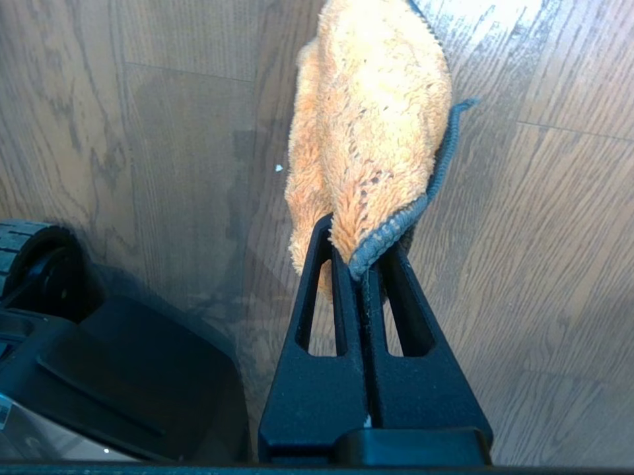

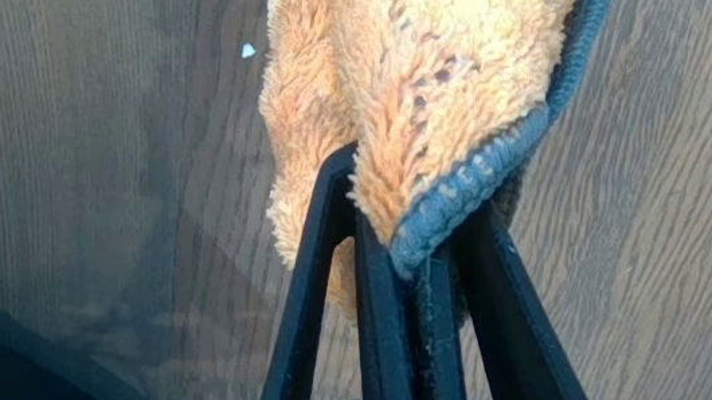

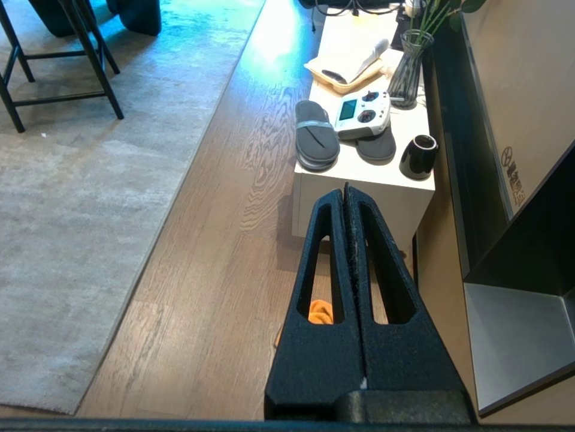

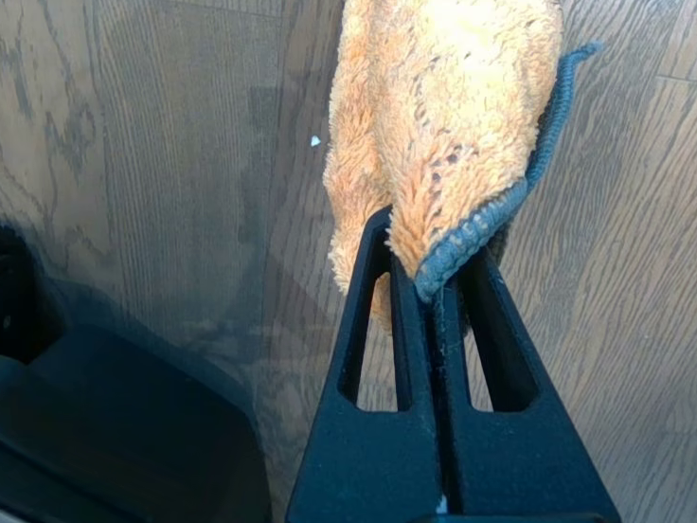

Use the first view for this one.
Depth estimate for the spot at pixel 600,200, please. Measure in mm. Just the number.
443

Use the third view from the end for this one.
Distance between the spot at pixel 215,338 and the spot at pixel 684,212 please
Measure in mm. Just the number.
285

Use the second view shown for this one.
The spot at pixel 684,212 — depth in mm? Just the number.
485

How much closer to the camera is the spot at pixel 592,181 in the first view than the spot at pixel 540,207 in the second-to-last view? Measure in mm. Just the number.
248

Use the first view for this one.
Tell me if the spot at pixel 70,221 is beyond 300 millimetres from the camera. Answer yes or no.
Yes.

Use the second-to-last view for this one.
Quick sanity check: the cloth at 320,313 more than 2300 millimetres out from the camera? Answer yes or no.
No.

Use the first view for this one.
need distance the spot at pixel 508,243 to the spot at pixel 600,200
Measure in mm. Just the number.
101

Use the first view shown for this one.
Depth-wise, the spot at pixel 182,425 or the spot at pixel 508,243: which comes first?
spot at pixel 182,425

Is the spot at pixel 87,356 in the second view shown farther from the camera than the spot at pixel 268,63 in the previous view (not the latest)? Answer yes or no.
No.

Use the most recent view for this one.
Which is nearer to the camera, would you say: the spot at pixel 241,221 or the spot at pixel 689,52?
spot at pixel 689,52

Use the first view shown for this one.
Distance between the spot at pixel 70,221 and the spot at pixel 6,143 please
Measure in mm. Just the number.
104

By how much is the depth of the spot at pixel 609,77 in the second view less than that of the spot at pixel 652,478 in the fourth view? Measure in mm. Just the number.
139

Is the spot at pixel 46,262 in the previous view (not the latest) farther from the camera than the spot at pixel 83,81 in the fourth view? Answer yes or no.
Yes.

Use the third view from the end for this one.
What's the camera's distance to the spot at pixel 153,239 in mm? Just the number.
503

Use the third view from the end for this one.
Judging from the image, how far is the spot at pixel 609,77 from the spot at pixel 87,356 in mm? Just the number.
356

